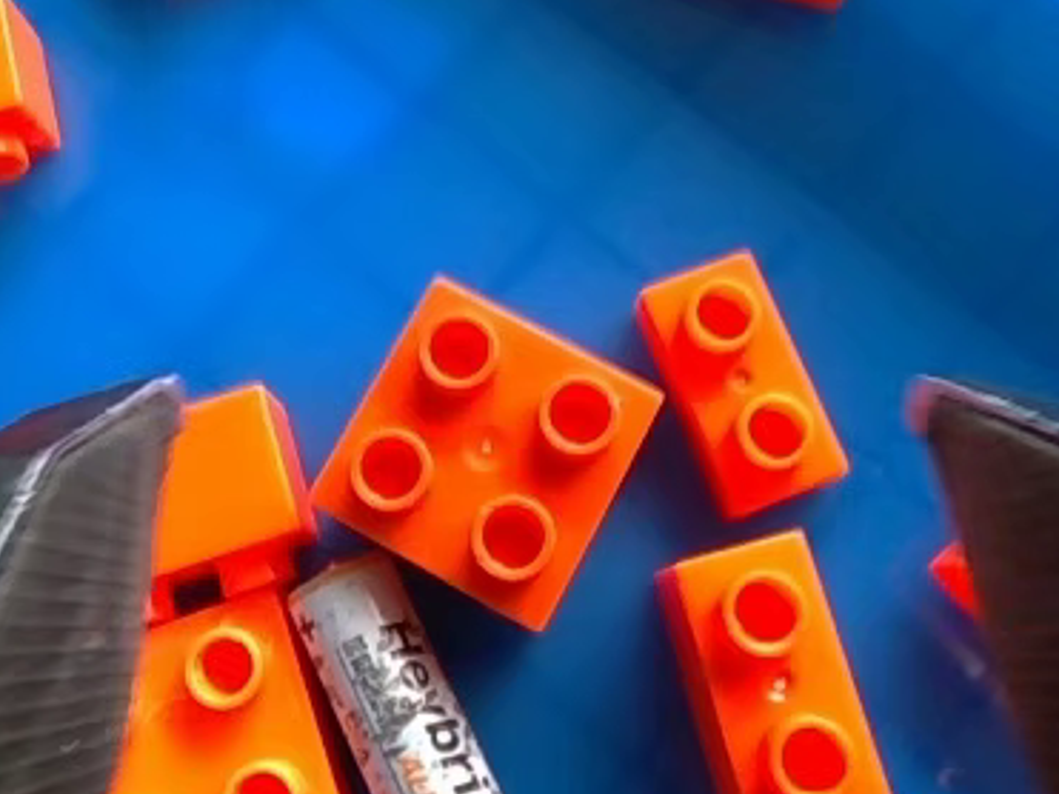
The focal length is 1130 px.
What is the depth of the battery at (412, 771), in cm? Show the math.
Real size ≈ 1.3 cm
Edge pixels: (369, 790), (479, 742)
Size in pixels = √((479 - 369)² + (790 - 742)²) = 120 px
Depth = focal length × real size / size in pixels = 1130 × 1.3 / 120 = 12.2 cm
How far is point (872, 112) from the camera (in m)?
0.157
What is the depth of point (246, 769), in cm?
12.5
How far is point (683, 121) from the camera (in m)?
0.159
